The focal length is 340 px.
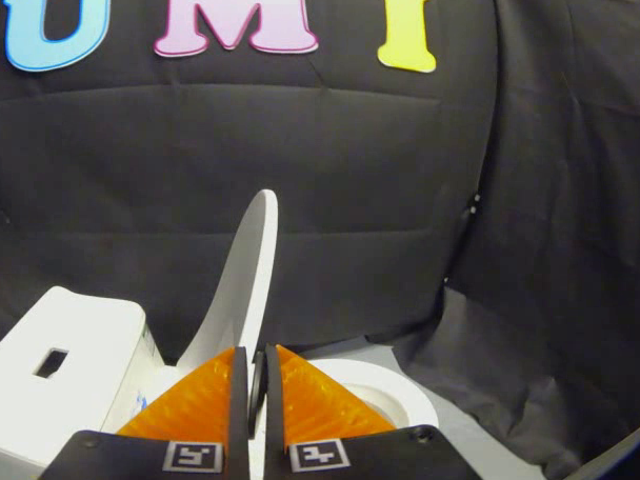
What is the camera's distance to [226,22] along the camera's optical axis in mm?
599

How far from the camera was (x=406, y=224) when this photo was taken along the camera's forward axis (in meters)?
1.00

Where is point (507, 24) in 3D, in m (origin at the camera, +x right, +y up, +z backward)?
(0.616, 0.685, -0.681)

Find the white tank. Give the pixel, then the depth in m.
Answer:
[47, 388], 0.288 m

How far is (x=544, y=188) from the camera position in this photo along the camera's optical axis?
0.80m

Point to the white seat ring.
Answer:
[391,392]

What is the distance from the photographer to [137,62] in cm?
59.0

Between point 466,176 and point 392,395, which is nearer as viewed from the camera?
point 392,395

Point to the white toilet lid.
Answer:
(248, 273)

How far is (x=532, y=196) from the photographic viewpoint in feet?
2.77

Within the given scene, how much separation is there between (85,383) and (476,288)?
45.44 inches

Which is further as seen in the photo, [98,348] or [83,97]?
[83,97]

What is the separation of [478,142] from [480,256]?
0.43m

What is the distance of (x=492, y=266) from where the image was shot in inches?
40.54

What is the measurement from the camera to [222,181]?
79.9 centimetres

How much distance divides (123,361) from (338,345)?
115.2 centimetres

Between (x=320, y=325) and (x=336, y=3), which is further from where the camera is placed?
(x=320, y=325)

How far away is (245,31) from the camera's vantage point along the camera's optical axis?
0.62m

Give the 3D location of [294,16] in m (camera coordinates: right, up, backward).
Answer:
(-0.033, 0.596, -0.629)

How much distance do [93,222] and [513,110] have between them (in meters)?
1.25
